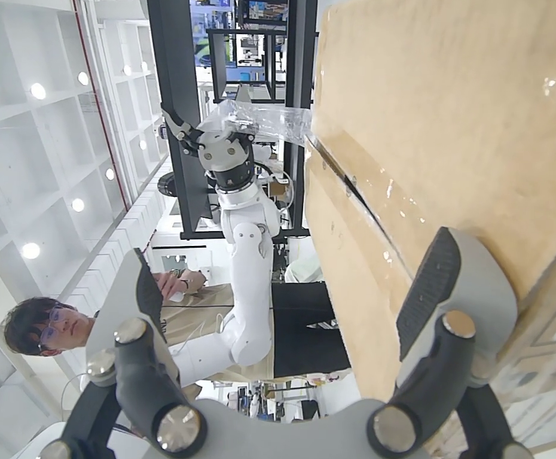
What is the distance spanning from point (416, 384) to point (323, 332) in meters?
0.918

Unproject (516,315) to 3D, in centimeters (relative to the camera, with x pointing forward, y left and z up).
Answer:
(7.3, -6.5, -2.4)

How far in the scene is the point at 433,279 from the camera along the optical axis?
0.085 metres

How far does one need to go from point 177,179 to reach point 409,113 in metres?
0.702

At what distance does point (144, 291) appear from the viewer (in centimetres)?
10.1

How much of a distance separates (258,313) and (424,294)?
1.816 ft

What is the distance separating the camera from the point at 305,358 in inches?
34.47

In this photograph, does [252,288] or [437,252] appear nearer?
[437,252]

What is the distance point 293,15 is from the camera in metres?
0.830

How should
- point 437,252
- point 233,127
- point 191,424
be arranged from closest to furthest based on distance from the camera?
point 191,424 < point 437,252 < point 233,127

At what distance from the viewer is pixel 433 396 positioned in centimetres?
5.9

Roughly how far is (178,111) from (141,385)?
0.741 metres

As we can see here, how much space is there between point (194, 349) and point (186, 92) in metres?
0.648

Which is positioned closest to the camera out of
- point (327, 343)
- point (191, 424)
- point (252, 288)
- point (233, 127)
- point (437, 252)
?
point (191, 424)

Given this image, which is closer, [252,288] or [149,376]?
[149,376]

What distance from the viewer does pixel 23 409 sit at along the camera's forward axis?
3.642 meters

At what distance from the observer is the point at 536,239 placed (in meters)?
0.071

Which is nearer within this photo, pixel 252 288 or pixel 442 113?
pixel 442 113

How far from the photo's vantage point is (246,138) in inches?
17.64

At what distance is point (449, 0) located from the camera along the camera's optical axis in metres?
0.097

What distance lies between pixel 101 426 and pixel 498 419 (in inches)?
3.98

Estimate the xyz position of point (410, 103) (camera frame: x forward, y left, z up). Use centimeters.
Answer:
(13.0, -6.3, 5.9)

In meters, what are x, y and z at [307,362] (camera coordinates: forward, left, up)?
(0.875, -0.087, -0.410)
